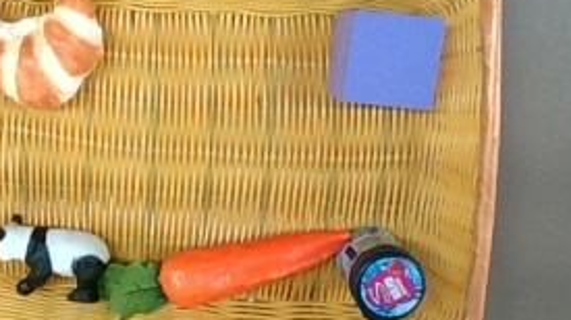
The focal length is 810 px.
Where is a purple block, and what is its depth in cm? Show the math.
Location: (383, 52)
Opposite edges: (381, 105), (390, 12)
Size in the image = √((390 − 381)² + (105 − 12)²) = 93 px
Physical size ≈ 6.1 cm
Distance = focal length × physical size / size in the image = 810 × 6.1 / 93 = 53.1 cm
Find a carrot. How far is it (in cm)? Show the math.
Location: (198, 277)
Opposite edges: (160, 285), (350, 238)
Size in the image = √((350 − 160)² + (285 − 238)²) = 196 px
Physical size ≈ 14.3 cm
Distance = focal length × physical size / size in the image = 810 × 14.3 / 196 = 59.1 cm
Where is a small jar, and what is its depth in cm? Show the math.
Location: (389, 283)
Opposite edges: (349, 289), (412, 257)
Size in the image = √((412 − 349)² + (289 − 257)²) = 71 px
Physical size ≈ 4.6 cm
Distance = focal length × physical size / size in the image = 810 × 4.6 / 71 = 52.5 cm
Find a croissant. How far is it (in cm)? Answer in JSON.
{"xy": [38, 59], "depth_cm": 55.6}
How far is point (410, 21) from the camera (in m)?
0.525
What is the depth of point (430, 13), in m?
0.563
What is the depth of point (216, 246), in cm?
60.4
